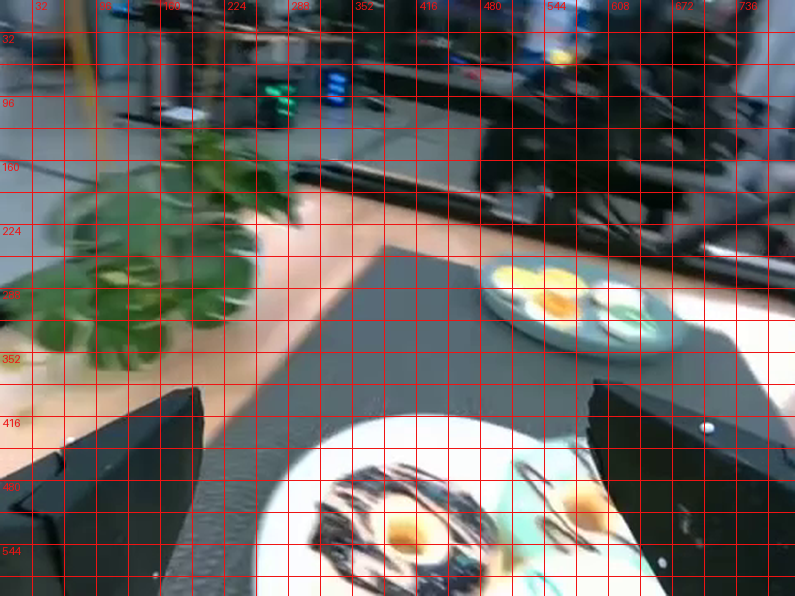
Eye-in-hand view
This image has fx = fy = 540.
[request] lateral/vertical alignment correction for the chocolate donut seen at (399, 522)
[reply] About 0.6 in to the right and 4.4 in down.
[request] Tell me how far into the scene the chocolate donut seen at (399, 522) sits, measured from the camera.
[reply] Maybe 9.1 in.
